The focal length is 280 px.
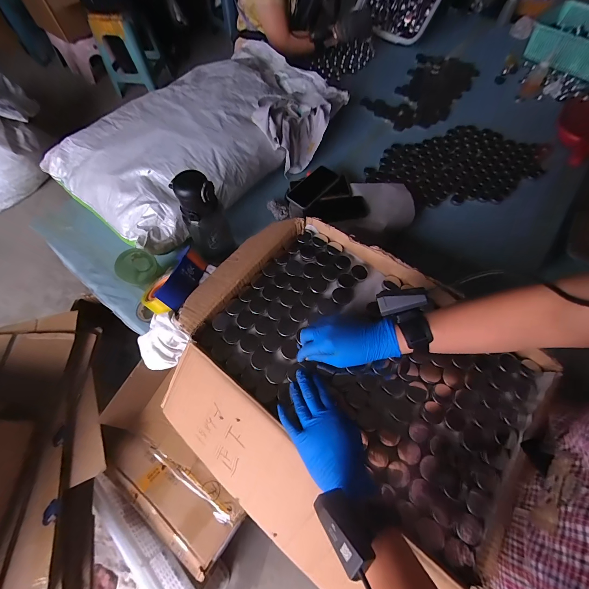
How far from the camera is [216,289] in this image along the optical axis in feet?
1.76

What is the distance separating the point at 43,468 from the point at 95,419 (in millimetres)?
144

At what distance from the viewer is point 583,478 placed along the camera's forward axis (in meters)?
0.24

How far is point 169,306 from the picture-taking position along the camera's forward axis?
606 millimetres

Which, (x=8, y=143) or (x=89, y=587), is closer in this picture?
(x=89, y=587)

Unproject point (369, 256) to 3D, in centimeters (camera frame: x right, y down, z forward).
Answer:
(14.9, -7.6, 56.7)

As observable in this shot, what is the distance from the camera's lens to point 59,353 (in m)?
0.82

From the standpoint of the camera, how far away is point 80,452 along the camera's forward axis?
2.437 feet

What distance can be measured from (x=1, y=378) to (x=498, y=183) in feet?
5.14

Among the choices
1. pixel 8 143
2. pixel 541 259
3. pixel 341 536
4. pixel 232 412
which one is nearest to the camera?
pixel 341 536

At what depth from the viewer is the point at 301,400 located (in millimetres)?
427

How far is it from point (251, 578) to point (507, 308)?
3.986 ft

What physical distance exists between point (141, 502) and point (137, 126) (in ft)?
3.42

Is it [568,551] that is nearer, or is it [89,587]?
[568,551]

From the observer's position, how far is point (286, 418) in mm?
411

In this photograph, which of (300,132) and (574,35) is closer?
(300,132)

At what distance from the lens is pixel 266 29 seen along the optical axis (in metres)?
1.27

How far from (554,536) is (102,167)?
3.364 feet

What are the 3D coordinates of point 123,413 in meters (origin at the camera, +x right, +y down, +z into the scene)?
(-0.490, 0.341, 0.813)

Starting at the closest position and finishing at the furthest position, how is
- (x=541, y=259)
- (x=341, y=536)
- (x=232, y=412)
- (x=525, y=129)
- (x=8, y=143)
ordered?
(x=341, y=536) < (x=232, y=412) < (x=541, y=259) < (x=525, y=129) < (x=8, y=143)

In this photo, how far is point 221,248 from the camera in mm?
733

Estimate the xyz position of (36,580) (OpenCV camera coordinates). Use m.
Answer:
(-0.559, 0.618, 0.612)

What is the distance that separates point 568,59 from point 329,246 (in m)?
1.38
